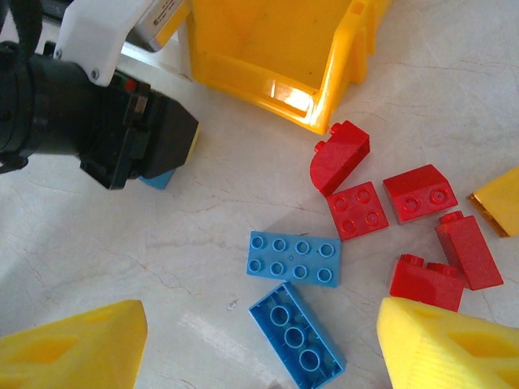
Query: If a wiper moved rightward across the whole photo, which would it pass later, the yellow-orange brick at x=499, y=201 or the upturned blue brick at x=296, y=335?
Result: the yellow-orange brick
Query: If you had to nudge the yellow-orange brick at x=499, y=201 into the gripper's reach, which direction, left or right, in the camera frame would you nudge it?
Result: left
